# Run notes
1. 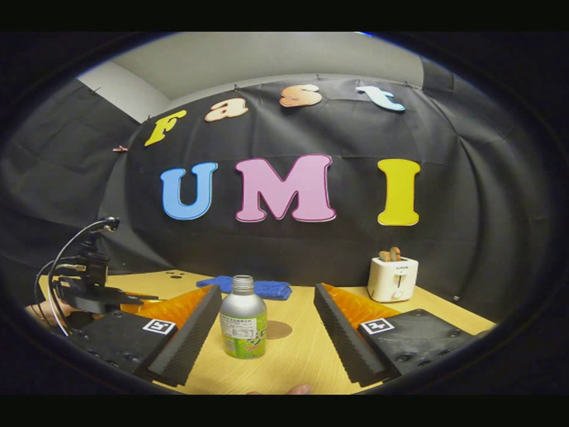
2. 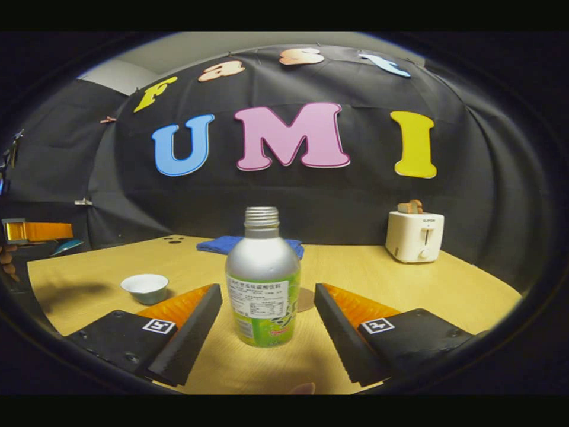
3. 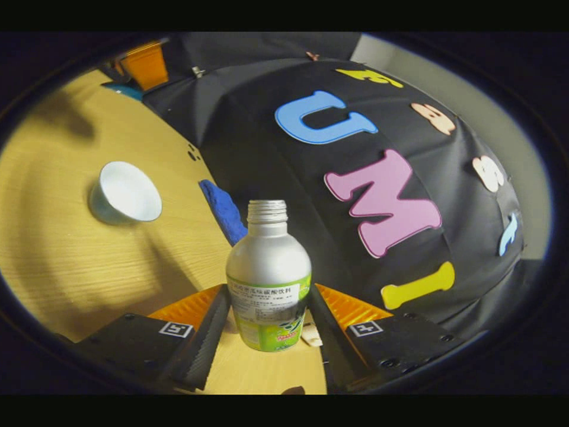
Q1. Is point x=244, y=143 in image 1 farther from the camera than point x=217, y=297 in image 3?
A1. yes

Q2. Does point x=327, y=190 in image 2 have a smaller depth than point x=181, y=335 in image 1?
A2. no

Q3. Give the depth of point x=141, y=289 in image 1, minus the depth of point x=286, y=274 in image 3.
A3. 338 mm

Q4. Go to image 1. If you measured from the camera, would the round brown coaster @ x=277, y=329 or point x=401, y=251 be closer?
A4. the round brown coaster @ x=277, y=329

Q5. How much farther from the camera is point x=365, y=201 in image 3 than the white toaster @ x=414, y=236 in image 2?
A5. 144 mm

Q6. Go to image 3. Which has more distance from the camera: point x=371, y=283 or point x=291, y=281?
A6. point x=371, y=283

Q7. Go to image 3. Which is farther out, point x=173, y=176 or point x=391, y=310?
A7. point x=391, y=310

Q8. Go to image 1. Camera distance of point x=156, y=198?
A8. 706 mm

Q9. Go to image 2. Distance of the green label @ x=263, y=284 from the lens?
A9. 127 mm

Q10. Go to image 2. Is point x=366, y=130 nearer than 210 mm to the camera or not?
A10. no

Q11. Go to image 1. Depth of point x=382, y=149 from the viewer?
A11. 555 mm

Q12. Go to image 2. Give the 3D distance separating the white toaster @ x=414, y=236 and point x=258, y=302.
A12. 443 mm

